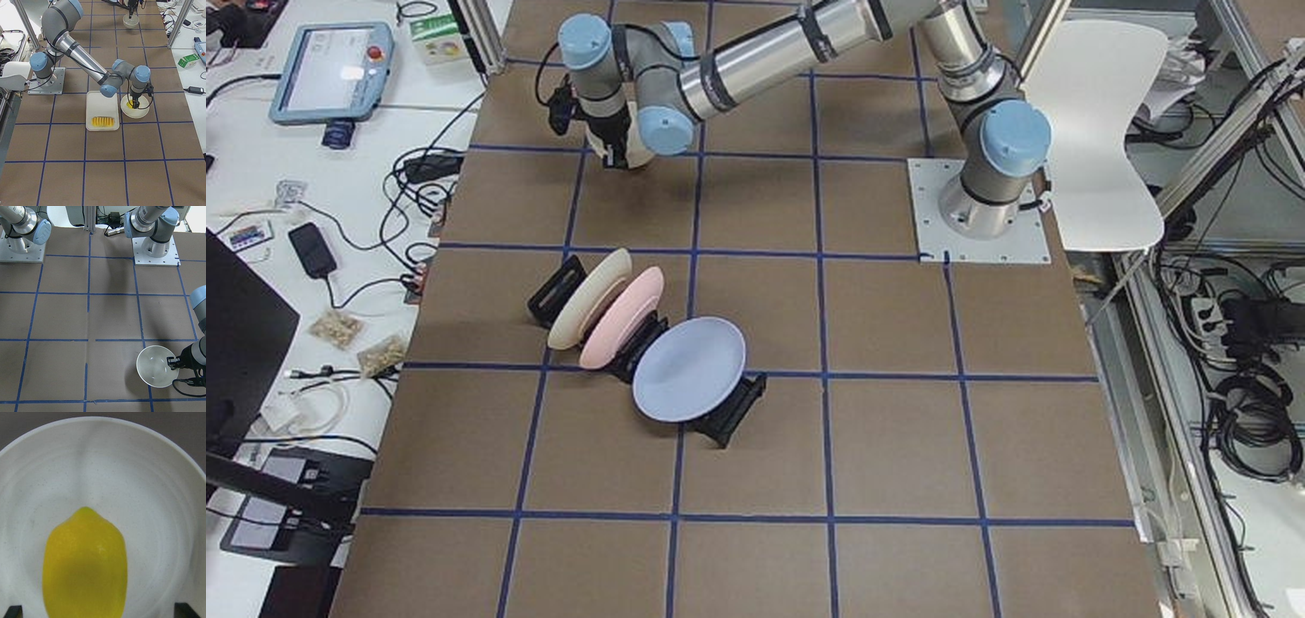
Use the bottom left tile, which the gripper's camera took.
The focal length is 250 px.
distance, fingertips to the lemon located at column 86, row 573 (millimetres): 31
